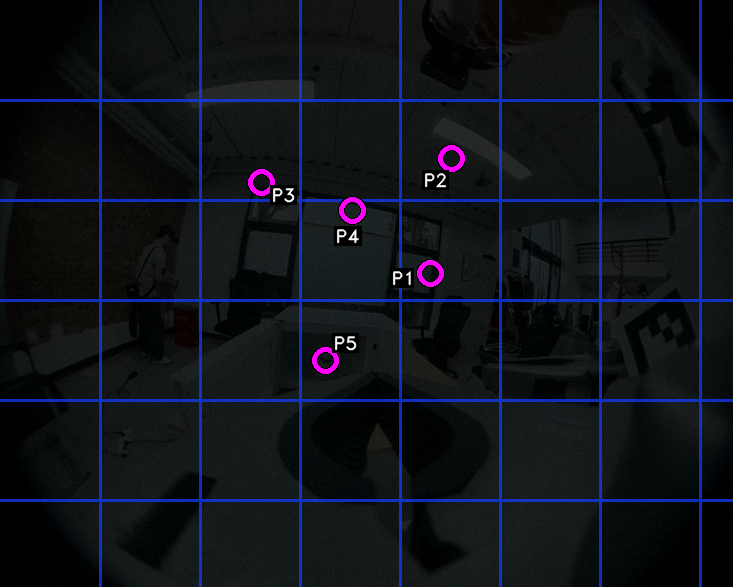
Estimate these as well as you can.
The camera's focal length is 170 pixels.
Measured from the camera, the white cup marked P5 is 0.56 m away.
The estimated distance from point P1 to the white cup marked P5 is 3.01 m.
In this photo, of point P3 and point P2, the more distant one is point P3.
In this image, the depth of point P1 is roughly 3.20 m.
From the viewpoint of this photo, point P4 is 2.87 m away.
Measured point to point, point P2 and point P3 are 2.98 m apart.
